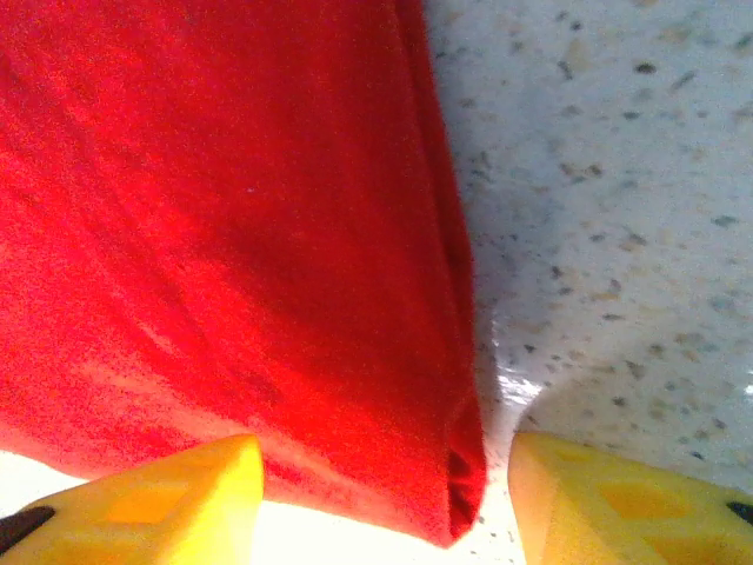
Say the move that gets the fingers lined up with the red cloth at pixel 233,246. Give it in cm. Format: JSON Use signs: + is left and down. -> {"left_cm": 3.1, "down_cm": -3.8}
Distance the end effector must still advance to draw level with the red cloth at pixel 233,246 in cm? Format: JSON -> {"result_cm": 2.1}
